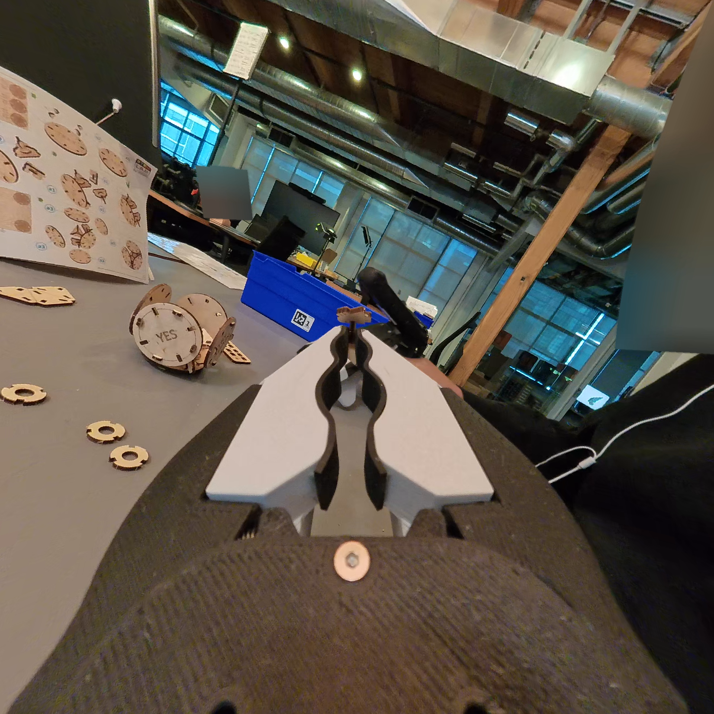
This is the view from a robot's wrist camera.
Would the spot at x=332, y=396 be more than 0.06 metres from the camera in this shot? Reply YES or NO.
YES

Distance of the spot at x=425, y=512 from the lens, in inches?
~2.4 inches

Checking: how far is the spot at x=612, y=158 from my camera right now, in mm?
~2395 millimetres

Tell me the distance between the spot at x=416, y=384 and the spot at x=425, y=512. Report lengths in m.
~0.042 metres

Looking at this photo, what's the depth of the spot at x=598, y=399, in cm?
~407.8 centimetres

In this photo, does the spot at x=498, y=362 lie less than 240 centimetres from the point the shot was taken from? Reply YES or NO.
NO

